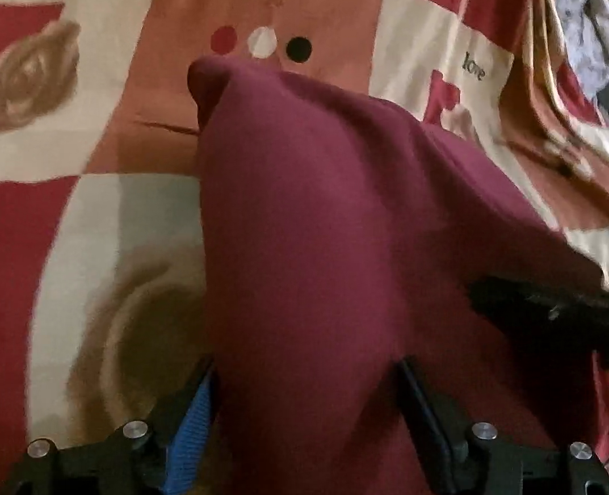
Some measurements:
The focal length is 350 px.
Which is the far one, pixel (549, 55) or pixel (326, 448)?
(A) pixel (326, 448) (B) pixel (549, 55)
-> (B) pixel (549, 55)
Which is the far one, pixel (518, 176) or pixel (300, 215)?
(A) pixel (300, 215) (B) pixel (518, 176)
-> (B) pixel (518, 176)
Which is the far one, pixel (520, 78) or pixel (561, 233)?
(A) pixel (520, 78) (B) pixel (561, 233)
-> (A) pixel (520, 78)
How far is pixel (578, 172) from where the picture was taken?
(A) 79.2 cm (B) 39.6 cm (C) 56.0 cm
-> (B) 39.6 cm
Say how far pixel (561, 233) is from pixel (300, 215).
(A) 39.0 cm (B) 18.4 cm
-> (A) 39.0 cm
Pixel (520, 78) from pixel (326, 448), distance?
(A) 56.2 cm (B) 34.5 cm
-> (A) 56.2 cm
